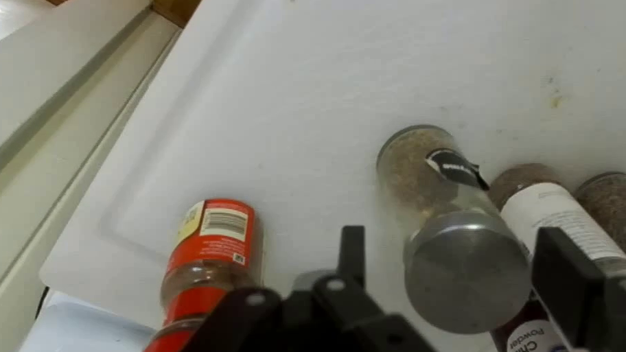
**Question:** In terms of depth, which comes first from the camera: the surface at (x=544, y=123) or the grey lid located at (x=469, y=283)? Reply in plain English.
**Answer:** It's the grey lid located at (x=469, y=283).

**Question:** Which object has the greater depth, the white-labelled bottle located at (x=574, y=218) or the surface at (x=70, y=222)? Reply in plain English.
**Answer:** The surface at (x=70, y=222) is more distant.

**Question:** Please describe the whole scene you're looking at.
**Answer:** I'm looking down at a white surface with several spice bottles on it. A bottle with a red label and a barcode is on the left, and a group of bottles holding brownish contents is on the right. Parts of my black gripper show along the bottom of the view.

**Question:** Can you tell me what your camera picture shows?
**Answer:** It shows several spice bottles on a white surface, with my black gripper at the bottom edge.

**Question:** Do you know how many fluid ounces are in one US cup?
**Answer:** There are 8 US fluid ounces in one US cup.

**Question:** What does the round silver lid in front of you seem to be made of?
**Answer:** Shiny metal or metallic plastic

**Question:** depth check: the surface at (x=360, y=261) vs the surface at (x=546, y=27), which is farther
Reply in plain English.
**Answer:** The farther one is the surface at (x=546, y=27).

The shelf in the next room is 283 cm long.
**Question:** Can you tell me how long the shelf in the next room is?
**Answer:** The shelf in the next room is 283 cm long.

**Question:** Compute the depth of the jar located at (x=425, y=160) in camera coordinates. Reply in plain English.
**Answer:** The jar located at (x=425, y=160) sits about 21cm away.

